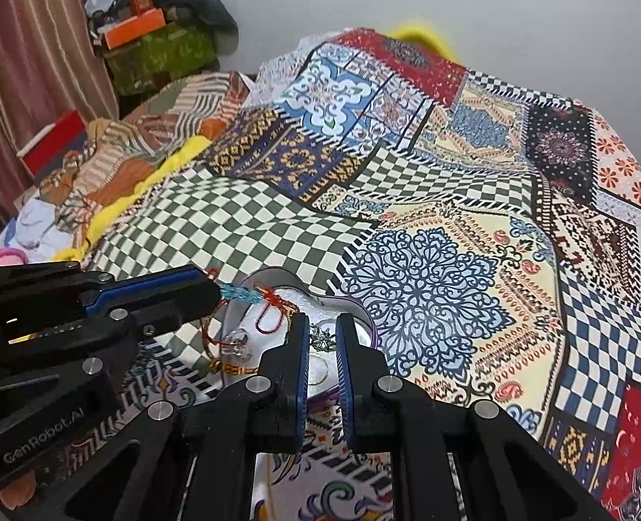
**Question:** How far away from the viewer does the surface at [321, 78] sit?
**Answer:** The distance from the camera to the surface at [321, 78] is 0.408 meters.

**Question:** Could you check if the surface at [362, 302] is closer to the camera than 0.4 meters? (yes/no)
**Answer:** yes

**Question:** Please compute the straight-line distance between the surface at [550, 231] and the surface at [362, 302].
**Answer:** A straight line from the surface at [550, 231] to the surface at [362, 302] would be 0.213 meters long.

**Question:** depth of the surface at [252, 426]
**Answer:** Seen from the camera, the surface at [252, 426] lies at a depth of 0.068 meters.

**Question:** Looking at this photo, what's the depth of the surface at [344, 22]?
**Answer:** In this image, the depth of the surface at [344, 22] is roughly 1.030 meters.

**Question:** distance from camera to the surface at [550, 231]?
**Answer:** Looking through the camera, the surface at [550, 231] is about 0.253 meters away.

**Question:** Measure how far the surface at [321, 78] and the surface at [303, 263] are from each other.
**Answer:** The distance of the surface at [321, 78] from the surface at [303, 263] is about 0.315 meters.

**Question:** Need to know if the surface at [174, 98] is further from the camera than the surface at [303, 263]. (yes/no)
**Answer:** yes

